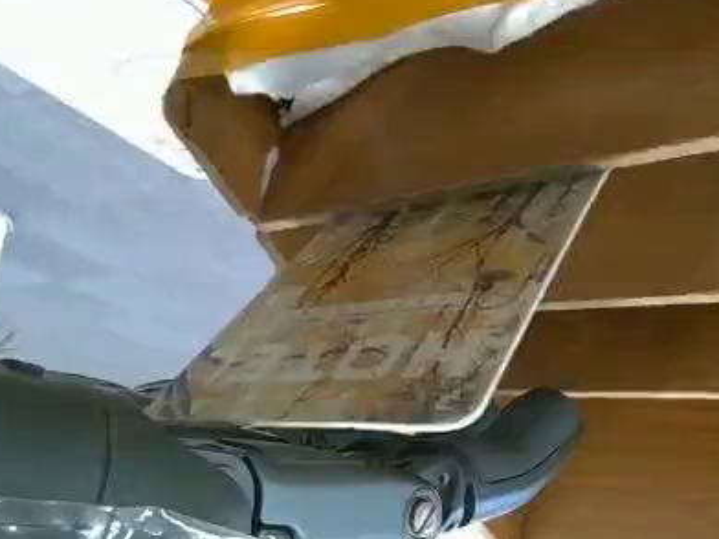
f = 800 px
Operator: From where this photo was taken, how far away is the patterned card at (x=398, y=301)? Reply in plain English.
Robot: Looks like 11.1 cm.
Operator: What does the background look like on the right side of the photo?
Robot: It is a brown surface crossed by several pale, thin lines.
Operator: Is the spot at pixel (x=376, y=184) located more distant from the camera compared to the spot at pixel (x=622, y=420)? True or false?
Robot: false
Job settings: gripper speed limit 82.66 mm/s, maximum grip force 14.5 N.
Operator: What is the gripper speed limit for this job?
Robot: 82.66 mm/s
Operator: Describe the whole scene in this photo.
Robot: A flat card with rounded corners and a branch-like pattern is at the centre, just above a dark grey gripper part along the bottom edge. Behind it are brown panels separated by pale lines, with an orange item and some white material at the top. To the left is a pale blue-grey surface with a bright white area above it.
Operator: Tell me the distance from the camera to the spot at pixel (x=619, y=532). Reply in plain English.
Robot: Looks like 21.4 cm.
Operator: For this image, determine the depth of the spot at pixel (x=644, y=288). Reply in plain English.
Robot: I'd say 12.7 cm.
